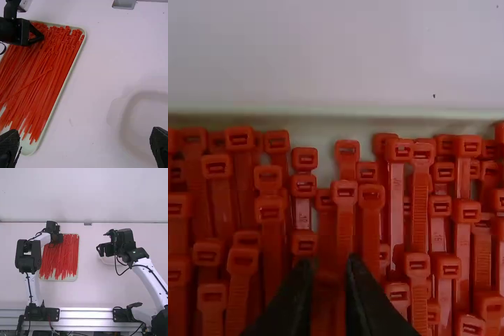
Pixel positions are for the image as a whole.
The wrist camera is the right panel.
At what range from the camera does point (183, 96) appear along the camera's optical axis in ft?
0.33

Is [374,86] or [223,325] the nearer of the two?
[223,325]

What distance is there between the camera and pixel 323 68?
0.367 ft

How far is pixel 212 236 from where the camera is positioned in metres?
0.09

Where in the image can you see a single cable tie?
(344, 209)

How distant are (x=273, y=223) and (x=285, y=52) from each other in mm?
68

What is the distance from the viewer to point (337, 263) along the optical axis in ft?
0.31

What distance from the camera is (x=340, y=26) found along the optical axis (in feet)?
0.38

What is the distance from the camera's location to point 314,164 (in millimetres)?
100

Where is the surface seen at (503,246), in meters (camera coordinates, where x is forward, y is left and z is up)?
(0.103, -0.063, -0.030)

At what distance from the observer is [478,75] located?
0.12m

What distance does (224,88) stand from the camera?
0.10 m

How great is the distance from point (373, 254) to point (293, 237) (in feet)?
0.10

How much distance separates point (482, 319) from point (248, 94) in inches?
4.79

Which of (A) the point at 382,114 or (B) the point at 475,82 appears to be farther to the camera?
(B) the point at 475,82

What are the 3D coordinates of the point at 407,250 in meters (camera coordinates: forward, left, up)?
(0.103, -0.027, -0.031)

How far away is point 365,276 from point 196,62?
3.86 inches
